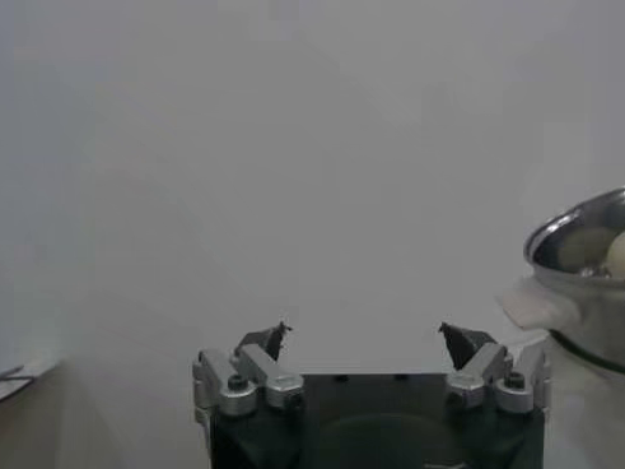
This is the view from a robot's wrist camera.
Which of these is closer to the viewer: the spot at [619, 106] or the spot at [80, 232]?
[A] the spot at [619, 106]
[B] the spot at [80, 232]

[A] the spot at [619, 106]

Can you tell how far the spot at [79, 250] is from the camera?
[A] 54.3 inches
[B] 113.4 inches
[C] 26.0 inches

[C] 26.0 inches

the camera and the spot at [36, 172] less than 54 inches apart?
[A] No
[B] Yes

[B] Yes

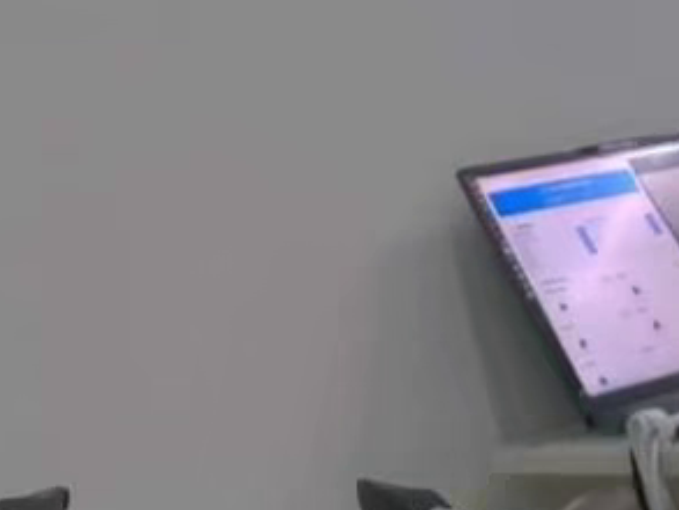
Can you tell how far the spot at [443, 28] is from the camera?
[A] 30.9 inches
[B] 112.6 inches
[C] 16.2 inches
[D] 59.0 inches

[A] 30.9 inches

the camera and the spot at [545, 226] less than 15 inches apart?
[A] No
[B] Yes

[A] No

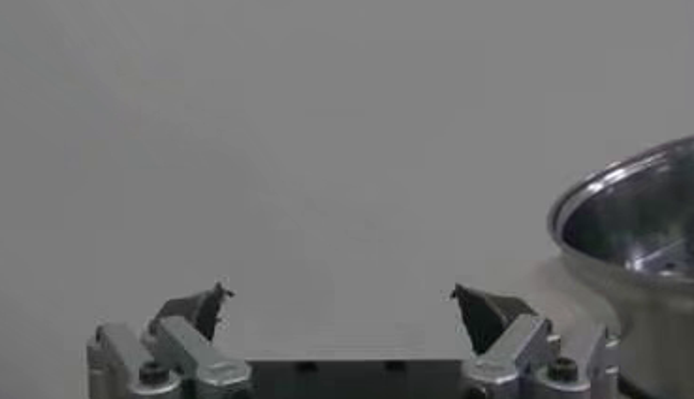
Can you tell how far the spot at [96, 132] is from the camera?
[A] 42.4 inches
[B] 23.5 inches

[B] 23.5 inches

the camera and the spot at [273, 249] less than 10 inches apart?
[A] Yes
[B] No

[B] No

